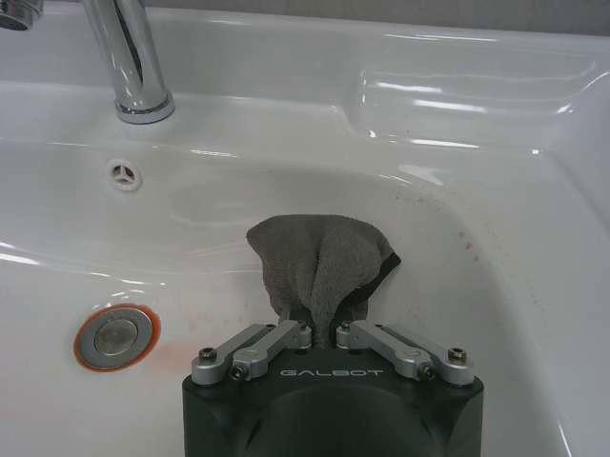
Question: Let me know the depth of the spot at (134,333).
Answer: The spot at (134,333) is at a depth of 305 millimeters.

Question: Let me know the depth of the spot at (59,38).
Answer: The spot at (59,38) is at a depth of 324 millimeters.

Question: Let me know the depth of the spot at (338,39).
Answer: The spot at (338,39) is at a depth of 311 millimeters.

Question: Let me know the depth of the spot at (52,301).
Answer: The spot at (52,301) is at a depth of 320 millimeters.

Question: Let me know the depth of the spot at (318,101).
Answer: The spot at (318,101) is at a depth of 329 millimeters.

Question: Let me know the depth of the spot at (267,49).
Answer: The spot at (267,49) is at a depth of 320 millimeters.

